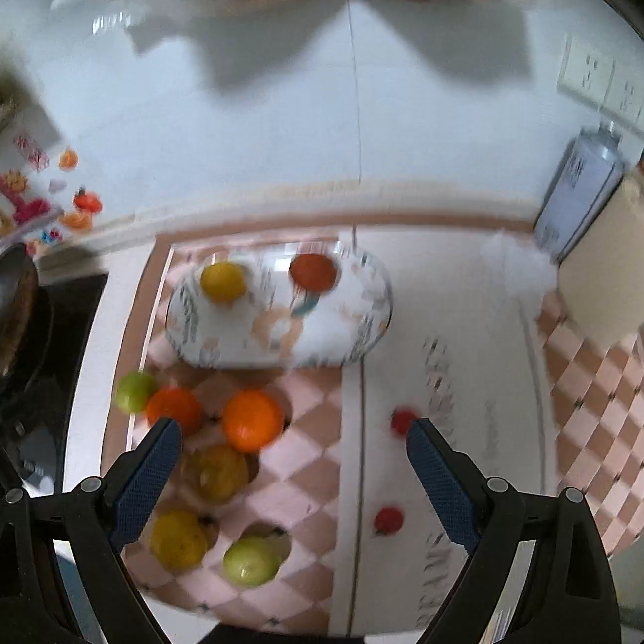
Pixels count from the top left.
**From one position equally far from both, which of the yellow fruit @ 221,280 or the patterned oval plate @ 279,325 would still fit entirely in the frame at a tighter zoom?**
the yellow fruit

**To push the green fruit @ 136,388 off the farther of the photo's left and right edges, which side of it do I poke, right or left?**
left

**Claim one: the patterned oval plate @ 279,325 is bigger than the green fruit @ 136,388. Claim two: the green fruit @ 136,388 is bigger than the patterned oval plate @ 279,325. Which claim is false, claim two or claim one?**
claim two

